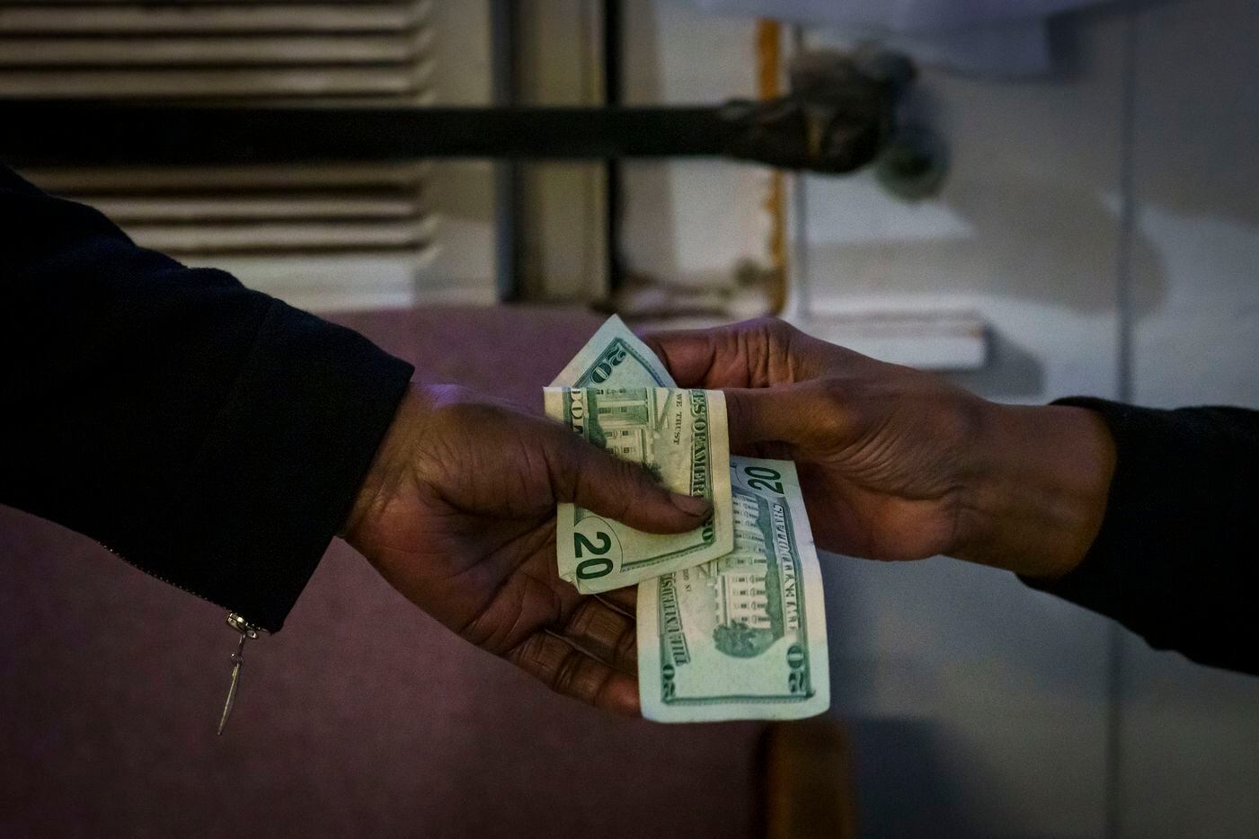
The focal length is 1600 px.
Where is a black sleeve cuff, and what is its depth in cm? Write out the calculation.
Position in the image: (279, 467)
Endpoints: (209, 597), (350, 331)
Span in the image = √((350 − 209)² + (597 − 331)²) = 301 px
Real span ≈ 11.3 cm
Depth = focal length × real span ÷ span in the image = 1600 × 11.3 ÷ 301 = 60.1 cm
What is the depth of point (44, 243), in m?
0.59
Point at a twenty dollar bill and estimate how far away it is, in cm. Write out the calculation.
Position in the image: (740, 615)
Endpoints: (699, 721), (792, 464)
Span in the image = √((792 − 699)² + (721 − 464)²) = 273 px
Real span ≈ 10.8 cm
Depth = focal length × real span ÷ span in the image = 1600 × 10.8 ÷ 273 = 63.3 cm
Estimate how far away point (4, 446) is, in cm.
58.7
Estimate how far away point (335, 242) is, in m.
0.89
